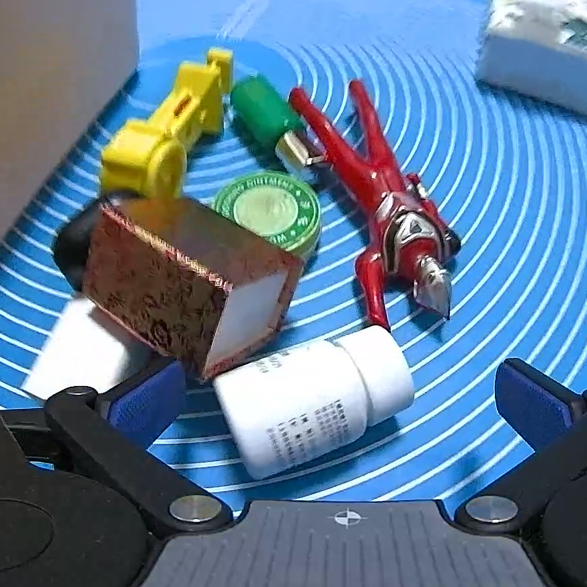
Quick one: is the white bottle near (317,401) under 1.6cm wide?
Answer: no
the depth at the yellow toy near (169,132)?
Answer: 20.8cm
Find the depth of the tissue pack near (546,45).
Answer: 28.6cm
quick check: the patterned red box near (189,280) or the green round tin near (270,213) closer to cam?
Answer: the patterned red box
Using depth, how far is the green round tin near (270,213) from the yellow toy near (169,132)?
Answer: 5.9cm
